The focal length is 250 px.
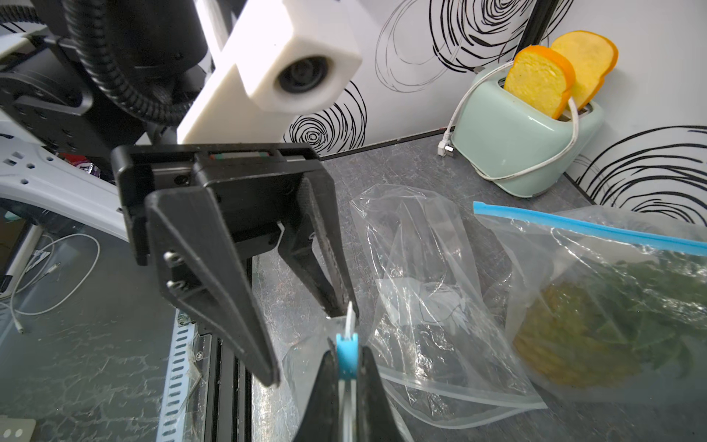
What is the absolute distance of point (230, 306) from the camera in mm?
95

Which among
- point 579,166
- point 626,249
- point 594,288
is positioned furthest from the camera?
point 579,166

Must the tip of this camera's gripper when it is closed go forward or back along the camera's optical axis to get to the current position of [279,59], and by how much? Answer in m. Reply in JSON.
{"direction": "back", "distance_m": 0.017}

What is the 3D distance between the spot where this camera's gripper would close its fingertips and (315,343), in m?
0.34

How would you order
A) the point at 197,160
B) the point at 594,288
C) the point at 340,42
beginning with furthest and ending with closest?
the point at 594,288 → the point at 197,160 → the point at 340,42

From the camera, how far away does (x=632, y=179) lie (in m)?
0.46

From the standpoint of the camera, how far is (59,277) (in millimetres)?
507

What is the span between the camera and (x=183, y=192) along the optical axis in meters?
0.10

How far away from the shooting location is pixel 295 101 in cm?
9.9

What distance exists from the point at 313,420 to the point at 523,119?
0.53 m

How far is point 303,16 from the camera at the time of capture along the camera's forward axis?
0.242 ft

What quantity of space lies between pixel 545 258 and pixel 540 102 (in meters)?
0.29

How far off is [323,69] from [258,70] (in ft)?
0.08

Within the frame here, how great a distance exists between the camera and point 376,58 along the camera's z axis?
21.65 inches

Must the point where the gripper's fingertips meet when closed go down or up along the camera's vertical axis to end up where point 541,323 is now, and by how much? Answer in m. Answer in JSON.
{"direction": "down", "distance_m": 0.069}

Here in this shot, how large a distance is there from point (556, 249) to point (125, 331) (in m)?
0.65

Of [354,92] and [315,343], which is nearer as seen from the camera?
[315,343]

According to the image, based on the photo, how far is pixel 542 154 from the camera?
0.43m

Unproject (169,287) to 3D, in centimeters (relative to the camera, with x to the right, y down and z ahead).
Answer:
(-8.5, 3.0, 11.9)

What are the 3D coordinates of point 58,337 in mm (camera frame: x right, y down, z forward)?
(-516, 197, 441)

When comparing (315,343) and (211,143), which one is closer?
(211,143)

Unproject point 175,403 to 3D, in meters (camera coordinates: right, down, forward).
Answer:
(-0.259, 0.260, 0.374)

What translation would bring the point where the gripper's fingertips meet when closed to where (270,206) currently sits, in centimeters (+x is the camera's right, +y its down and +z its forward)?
(-4.6, -5.8, 5.3)

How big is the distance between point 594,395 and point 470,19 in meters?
0.66

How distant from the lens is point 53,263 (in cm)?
52.6

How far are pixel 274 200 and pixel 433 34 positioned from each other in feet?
1.92
